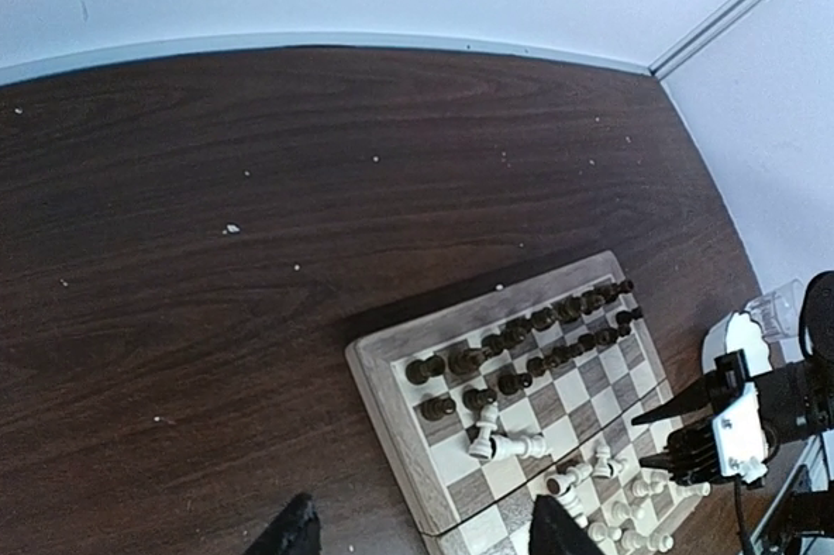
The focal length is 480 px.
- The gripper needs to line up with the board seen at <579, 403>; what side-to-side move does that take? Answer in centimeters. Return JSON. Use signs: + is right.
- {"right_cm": 12.8}
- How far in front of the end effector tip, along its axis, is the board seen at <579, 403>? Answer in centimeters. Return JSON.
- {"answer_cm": 23.1}
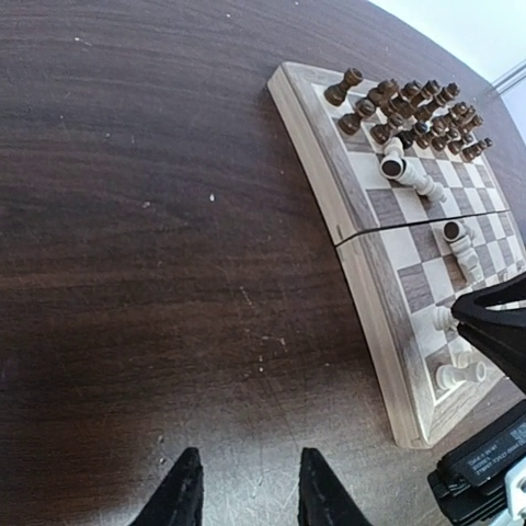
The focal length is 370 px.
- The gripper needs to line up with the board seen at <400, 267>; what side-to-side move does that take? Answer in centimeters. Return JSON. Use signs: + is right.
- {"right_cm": 9.6}
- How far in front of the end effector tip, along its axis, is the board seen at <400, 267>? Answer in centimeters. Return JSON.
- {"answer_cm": 14.5}
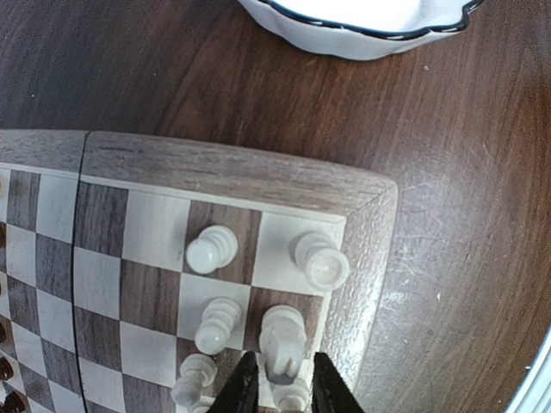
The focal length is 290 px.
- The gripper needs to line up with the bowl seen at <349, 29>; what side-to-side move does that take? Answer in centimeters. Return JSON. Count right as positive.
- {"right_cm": 2.3}
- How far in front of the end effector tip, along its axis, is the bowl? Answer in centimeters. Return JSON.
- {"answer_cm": 5.1}
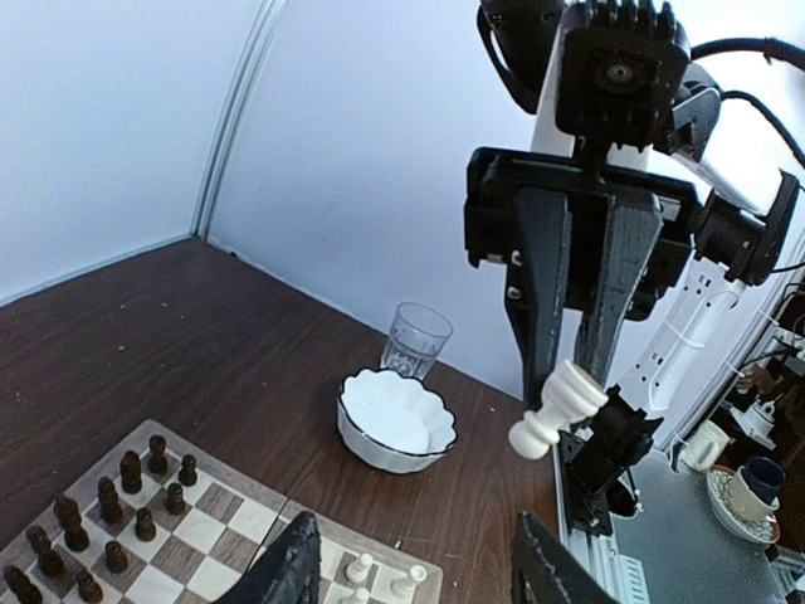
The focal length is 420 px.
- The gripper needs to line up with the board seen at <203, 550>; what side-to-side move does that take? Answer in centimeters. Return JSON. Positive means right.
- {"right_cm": -15.0}
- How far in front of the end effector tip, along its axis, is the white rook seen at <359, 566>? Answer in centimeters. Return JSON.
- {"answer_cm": 10.4}
